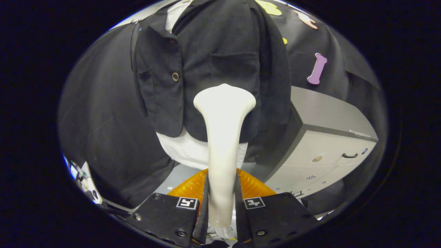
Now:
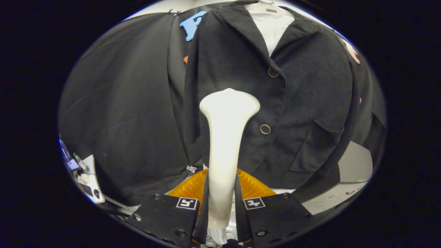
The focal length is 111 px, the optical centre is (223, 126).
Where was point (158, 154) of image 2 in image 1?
[140, 148]
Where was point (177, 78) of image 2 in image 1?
hidden
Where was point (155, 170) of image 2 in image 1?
[142, 166]
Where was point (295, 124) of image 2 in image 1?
[194, 67]
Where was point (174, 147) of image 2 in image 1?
[152, 138]
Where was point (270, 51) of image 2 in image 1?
[171, 30]
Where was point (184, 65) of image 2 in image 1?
hidden
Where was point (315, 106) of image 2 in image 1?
[206, 47]
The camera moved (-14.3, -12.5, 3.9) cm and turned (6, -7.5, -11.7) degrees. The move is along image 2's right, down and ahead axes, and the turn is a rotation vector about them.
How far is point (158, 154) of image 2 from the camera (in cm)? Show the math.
Match in image 1: (140, 148)
Lens distortion: too large to triangulate
Estimated depth ≈ 89.0 cm
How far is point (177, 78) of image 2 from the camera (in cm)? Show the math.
Match in image 1: hidden, so can't triangulate
Estimated depth ≈ 67.1 cm
